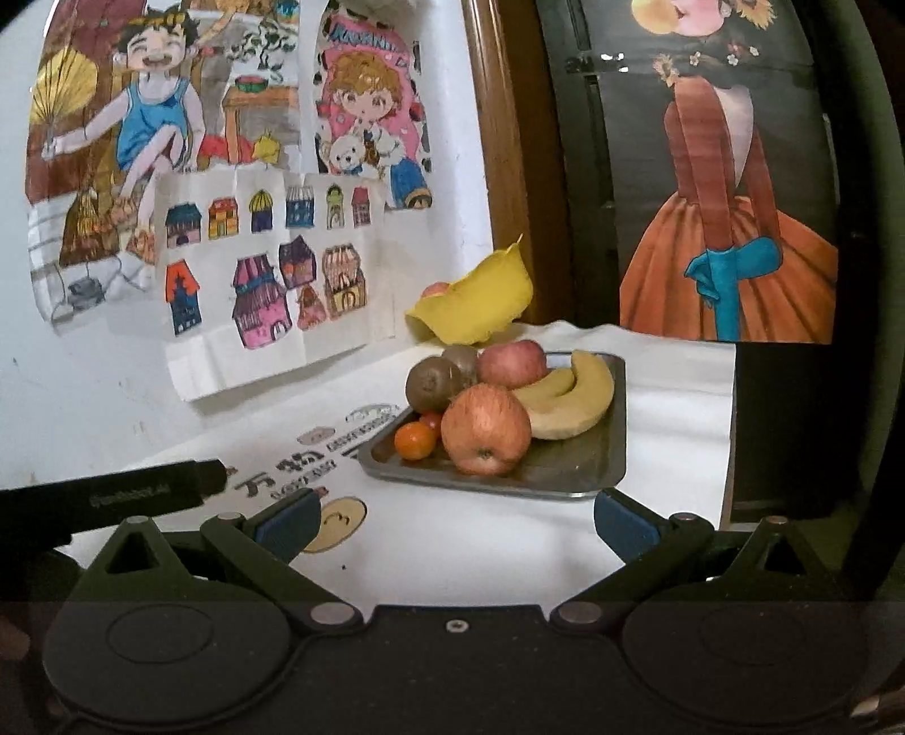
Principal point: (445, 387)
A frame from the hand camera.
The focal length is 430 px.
[request] Where in 3D space is the large apple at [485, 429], relative to the camera? Use the camera axes x right, y down, z forward and give the answer in centimetres.
[reply] (1.9, 2.6, 27.7)
[request] Camera-frame coordinates of the kiwi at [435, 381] (x right, y down, z forward), in centimetres?
[reply] (-1.8, -0.7, 37.3)
